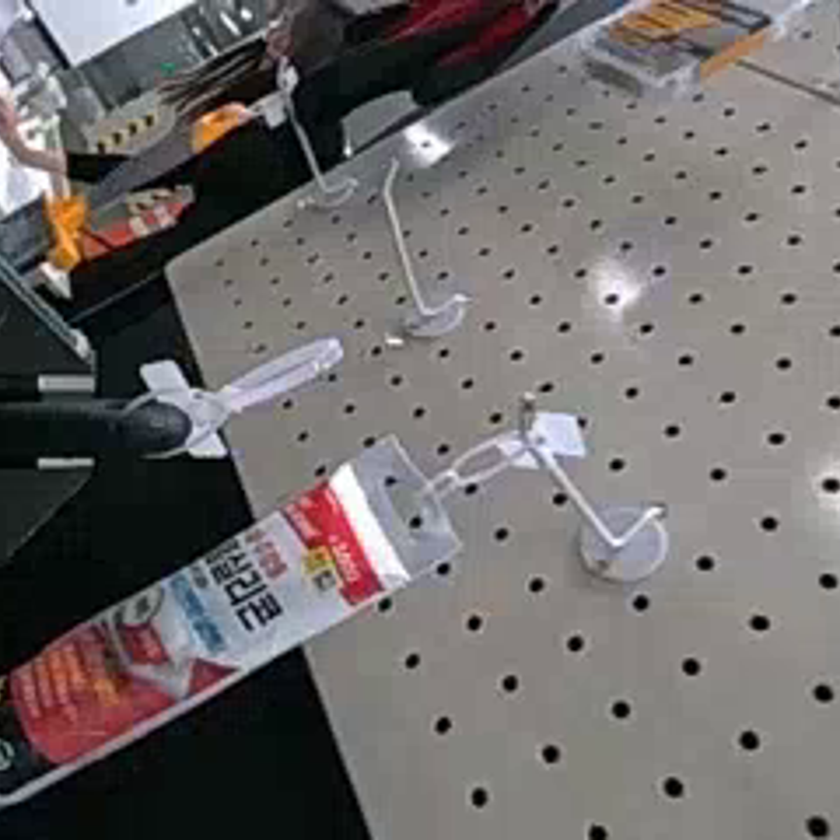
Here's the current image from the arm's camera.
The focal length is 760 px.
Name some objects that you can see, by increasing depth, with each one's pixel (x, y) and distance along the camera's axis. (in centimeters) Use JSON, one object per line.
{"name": "white metal hook", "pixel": [621, 544], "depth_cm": 30.0}
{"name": "white metal hook", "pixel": [425, 323], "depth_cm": 42.8}
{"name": "white metal hook", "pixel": [334, 194], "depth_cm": 55.1}

